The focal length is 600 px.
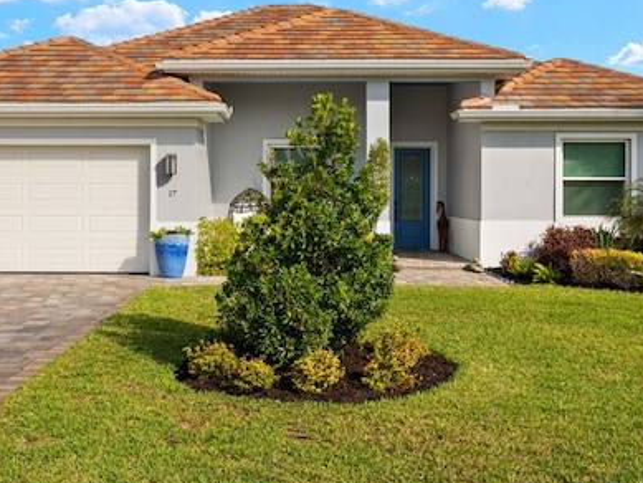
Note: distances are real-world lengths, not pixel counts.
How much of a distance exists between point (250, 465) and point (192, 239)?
8104 millimetres

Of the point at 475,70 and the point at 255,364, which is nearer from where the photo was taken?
the point at 255,364

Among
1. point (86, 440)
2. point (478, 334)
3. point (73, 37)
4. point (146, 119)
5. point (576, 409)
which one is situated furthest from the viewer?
point (73, 37)

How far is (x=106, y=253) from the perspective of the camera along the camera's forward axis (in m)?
11.6

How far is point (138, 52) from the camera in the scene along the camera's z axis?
14.3 meters

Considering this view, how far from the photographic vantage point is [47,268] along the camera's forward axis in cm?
1152

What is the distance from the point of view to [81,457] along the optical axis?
3786mm

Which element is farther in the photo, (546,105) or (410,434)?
(546,105)

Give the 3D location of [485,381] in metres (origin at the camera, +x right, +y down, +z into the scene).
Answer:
(1.42, 1.21, 5.46)

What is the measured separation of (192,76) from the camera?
1253 centimetres

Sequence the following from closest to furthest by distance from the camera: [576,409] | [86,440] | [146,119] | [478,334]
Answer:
[86,440] < [576,409] < [478,334] < [146,119]

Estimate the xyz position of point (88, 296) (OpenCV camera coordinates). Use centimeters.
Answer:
(-364, 86, 931)

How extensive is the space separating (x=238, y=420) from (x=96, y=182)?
8.29m

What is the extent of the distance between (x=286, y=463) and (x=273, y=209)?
2383mm

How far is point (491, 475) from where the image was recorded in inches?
145

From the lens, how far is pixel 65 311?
8.24 metres

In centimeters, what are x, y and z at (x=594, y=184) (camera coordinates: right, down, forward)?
(560, -120, 1276)

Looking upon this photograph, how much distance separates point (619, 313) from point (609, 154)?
5.37 metres

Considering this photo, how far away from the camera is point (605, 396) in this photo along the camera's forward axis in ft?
16.9

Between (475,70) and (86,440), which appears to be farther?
(475,70)

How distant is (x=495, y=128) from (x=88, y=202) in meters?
8.24

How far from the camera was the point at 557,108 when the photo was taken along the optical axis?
12.3m

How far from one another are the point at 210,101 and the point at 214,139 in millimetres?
2375
